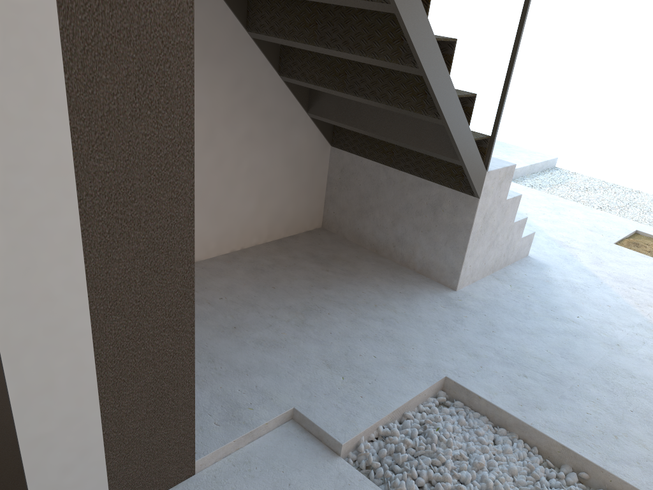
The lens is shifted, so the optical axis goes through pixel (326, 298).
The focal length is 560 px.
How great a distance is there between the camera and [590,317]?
3.26m

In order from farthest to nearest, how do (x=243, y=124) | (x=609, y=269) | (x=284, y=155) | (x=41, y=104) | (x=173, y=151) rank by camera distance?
(x=609, y=269), (x=284, y=155), (x=243, y=124), (x=173, y=151), (x=41, y=104)

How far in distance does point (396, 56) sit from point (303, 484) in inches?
68.4

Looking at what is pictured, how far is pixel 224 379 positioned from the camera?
239cm

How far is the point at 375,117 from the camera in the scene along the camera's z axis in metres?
3.11

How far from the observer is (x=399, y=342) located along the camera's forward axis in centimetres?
280

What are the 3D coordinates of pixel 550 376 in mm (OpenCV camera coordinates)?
(1068, 374, 2683)

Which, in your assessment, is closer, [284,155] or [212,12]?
[212,12]

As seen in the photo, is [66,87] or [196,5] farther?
[196,5]

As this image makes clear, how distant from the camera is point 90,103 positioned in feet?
3.97

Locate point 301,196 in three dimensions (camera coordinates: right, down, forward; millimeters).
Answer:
(-167, -678, 3740)

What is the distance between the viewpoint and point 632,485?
6.92ft

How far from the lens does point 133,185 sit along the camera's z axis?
136 cm

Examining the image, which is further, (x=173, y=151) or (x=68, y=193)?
(x=173, y=151)

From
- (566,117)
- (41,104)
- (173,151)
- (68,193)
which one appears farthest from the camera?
(566,117)

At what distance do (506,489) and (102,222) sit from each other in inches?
65.9

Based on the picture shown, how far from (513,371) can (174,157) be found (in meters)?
1.94

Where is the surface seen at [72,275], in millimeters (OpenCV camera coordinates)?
(-607, -55, 1345)

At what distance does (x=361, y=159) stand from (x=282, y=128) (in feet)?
1.80

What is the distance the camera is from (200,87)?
2872 millimetres

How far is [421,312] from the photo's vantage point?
122 inches

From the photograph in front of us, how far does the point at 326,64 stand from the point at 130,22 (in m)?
1.87

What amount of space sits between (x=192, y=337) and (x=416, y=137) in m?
1.80
